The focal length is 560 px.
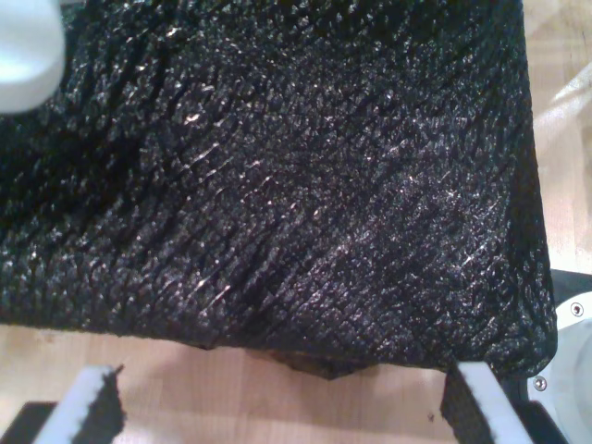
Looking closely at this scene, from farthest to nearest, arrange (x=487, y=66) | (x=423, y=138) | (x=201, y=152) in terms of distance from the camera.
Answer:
(x=487, y=66), (x=423, y=138), (x=201, y=152)

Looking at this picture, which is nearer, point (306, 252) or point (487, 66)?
point (306, 252)

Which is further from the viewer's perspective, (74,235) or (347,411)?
(347,411)

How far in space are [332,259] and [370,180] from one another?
44 millimetres

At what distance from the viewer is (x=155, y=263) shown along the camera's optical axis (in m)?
0.239

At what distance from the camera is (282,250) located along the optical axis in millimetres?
247

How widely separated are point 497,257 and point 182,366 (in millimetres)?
175

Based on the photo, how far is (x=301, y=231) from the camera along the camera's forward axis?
252 millimetres

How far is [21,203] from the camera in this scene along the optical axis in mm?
239

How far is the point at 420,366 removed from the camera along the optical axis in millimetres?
249

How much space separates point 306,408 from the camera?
317 millimetres

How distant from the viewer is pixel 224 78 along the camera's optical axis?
0.905 feet

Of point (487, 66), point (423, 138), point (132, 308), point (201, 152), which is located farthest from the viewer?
point (487, 66)

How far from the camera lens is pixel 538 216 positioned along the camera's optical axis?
0.276m

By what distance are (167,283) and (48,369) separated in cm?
11.4

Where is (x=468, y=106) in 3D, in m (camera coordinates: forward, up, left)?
(0.295, 0.062, -0.089)

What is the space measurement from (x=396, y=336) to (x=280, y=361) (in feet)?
0.312

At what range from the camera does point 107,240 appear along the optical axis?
0.785 ft

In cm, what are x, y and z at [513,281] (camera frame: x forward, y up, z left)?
(26.0, -2.5, -9.9)

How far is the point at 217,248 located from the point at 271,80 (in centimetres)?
9.2

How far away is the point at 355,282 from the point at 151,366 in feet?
0.437

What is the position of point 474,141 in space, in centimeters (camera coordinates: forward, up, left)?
(28.6, 4.2, -9.0)
